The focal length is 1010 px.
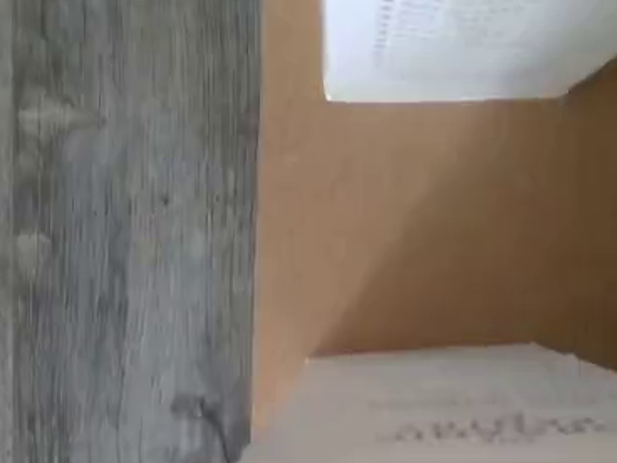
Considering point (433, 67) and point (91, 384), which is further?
point (91, 384)

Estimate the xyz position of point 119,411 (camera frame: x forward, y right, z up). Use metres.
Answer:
(0.358, -0.068, -0.065)

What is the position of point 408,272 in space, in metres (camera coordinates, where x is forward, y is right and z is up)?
(0.289, 0.029, -0.012)

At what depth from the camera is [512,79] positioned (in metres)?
0.251

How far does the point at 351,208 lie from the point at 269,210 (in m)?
0.024

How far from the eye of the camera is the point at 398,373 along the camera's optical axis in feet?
0.688

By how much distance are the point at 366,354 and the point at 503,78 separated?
8.3cm

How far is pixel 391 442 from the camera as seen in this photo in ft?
0.397

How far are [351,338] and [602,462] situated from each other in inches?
7.30

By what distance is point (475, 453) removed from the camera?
110 millimetres

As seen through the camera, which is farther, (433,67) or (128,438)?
(128,438)

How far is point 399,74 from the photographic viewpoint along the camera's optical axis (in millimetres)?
247

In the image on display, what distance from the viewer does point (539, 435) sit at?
0.121 metres

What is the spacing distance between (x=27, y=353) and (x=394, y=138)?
6.27 inches

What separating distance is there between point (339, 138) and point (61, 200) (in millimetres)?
121

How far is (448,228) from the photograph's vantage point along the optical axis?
0.947 feet

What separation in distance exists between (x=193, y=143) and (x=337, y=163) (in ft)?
0.287

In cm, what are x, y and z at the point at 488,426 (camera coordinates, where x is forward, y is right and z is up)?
(12.9, 2.3, -2.5)

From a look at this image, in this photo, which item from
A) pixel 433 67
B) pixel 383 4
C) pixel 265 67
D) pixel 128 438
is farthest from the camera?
pixel 128 438

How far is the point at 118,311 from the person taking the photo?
35.9cm

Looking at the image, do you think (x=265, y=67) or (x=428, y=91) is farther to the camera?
(x=265, y=67)

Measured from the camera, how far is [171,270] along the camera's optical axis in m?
0.360

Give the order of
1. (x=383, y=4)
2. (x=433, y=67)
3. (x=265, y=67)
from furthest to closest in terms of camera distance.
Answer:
(x=265, y=67)
(x=433, y=67)
(x=383, y=4)
